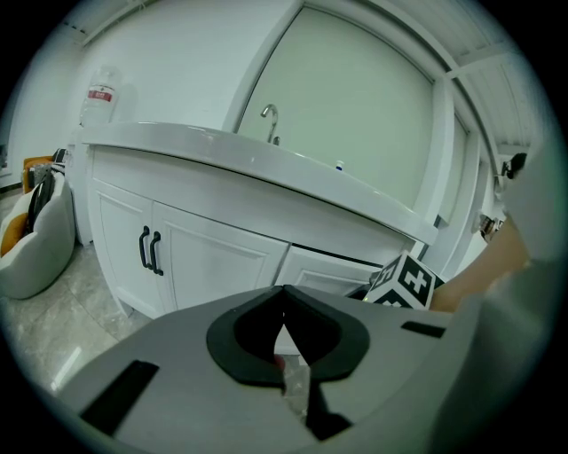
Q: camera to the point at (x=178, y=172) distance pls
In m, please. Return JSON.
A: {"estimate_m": 0.187}
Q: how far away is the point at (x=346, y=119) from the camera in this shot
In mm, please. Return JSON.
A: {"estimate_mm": 702}
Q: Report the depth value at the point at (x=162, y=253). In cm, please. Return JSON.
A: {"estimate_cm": 23.6}
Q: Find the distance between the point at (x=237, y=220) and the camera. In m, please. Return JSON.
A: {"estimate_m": 0.222}
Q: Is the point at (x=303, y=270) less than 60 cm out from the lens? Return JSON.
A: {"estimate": true}
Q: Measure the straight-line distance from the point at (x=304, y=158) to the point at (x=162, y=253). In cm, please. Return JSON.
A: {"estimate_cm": 34.3}
